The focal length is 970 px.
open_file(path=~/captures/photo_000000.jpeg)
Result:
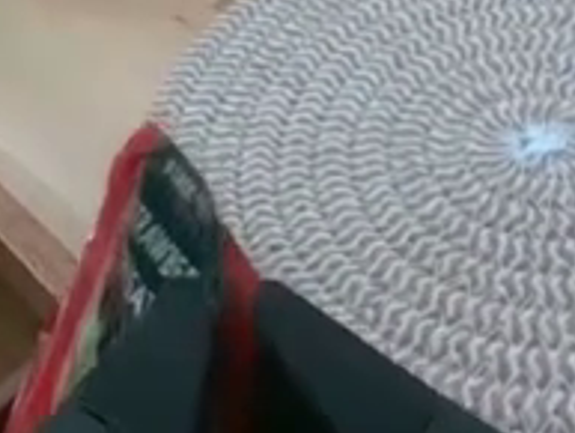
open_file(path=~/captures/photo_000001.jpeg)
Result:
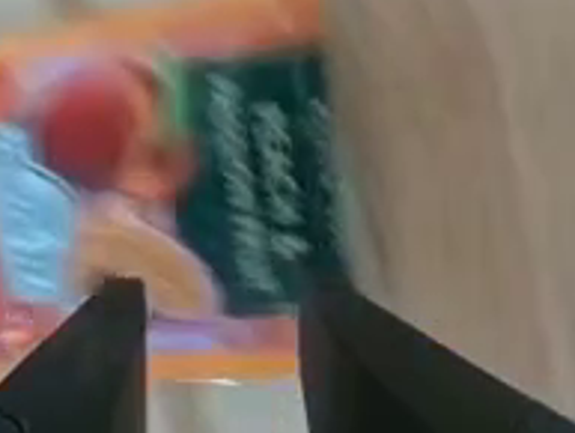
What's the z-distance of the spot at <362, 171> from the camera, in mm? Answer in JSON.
{"value_mm": 153}

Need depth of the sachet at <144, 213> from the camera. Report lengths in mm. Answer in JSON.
{"value_mm": 164}

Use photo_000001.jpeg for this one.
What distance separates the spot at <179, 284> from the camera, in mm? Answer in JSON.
{"value_mm": 165}

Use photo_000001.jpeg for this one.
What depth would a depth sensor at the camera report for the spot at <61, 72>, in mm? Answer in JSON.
{"value_mm": 163}

